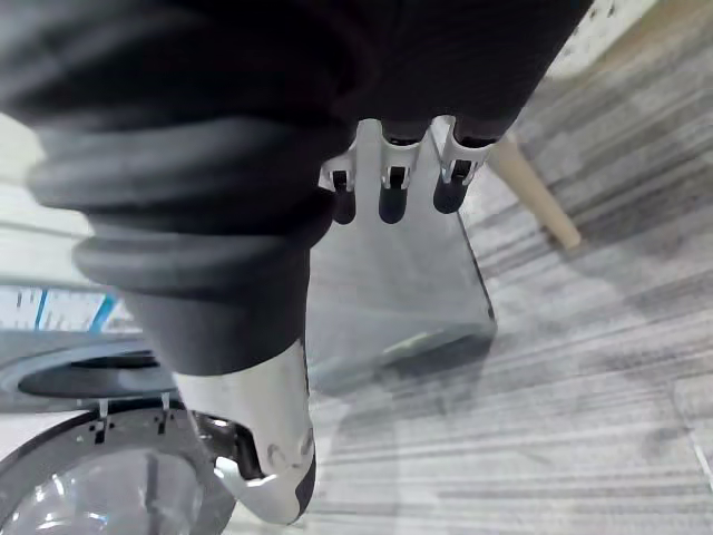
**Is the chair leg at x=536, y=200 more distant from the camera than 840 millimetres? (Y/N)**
N

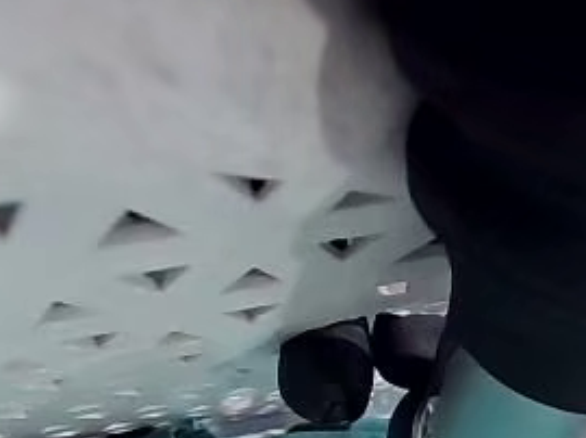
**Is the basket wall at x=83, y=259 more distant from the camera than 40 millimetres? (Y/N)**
Y

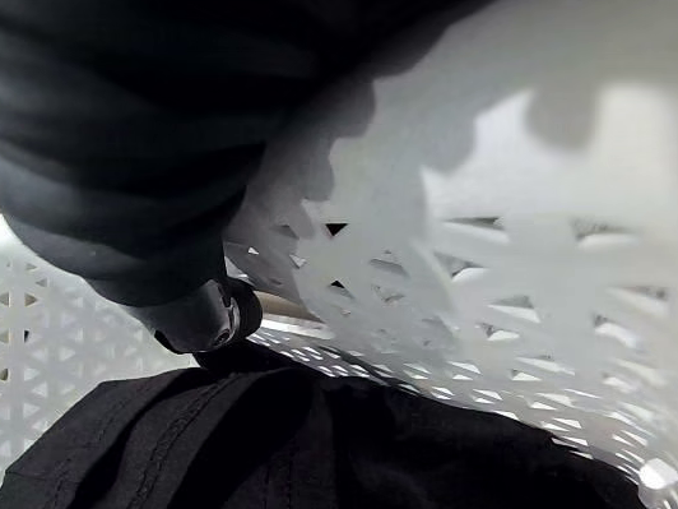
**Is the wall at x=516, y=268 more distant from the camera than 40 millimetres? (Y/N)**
Y

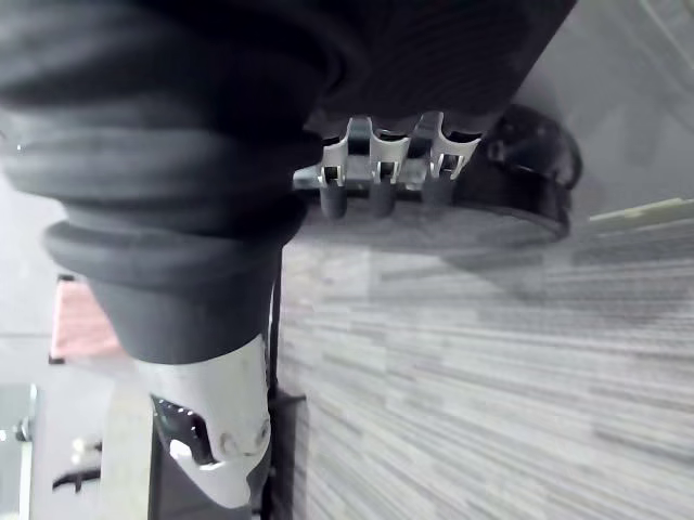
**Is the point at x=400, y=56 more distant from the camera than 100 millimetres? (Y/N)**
N

